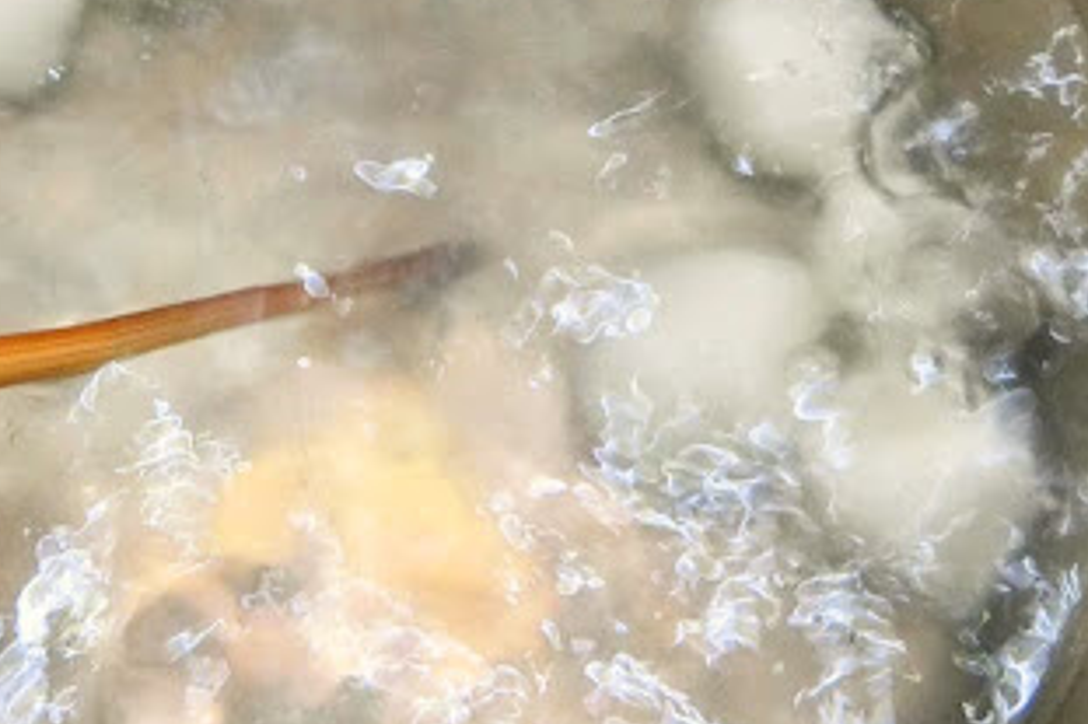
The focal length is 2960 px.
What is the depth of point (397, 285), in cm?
34.4
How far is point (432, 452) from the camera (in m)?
0.337
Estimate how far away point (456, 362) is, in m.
0.342
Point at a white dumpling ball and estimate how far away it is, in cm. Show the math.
Position in the image: (928, 477)
Endpoints: (837, 389), (1009, 554)
Size in the image = sqrt((1009 - 837)^2 + (554 - 389)^2) = 238 px
True size: about 2.7 cm
Depth = focal length * true size / size in the image = 2960 * 2.7 / 238 = 33.6 cm
